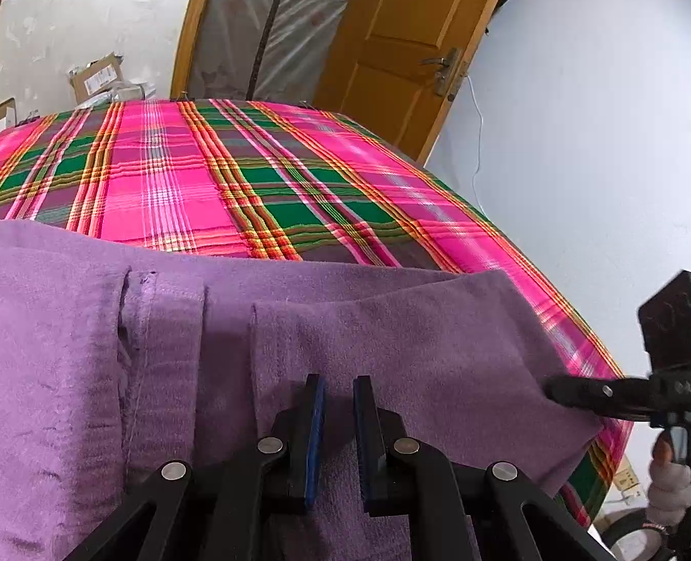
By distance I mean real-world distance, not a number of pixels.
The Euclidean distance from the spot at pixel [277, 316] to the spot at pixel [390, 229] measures 16.6 centimeters.
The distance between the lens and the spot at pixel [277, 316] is 13.6 centimeters.
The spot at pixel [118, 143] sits 26.8 centimeters from the camera.
